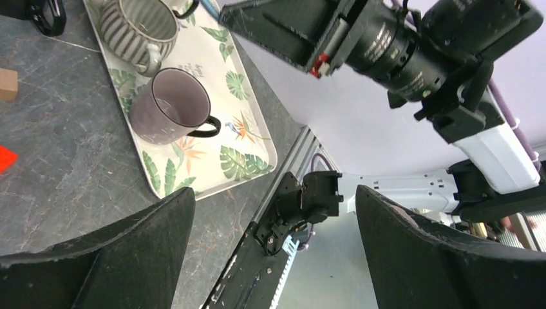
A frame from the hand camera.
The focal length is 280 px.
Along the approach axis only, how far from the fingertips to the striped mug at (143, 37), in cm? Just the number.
28.6

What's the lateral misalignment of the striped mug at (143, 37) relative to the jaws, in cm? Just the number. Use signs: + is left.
18.0

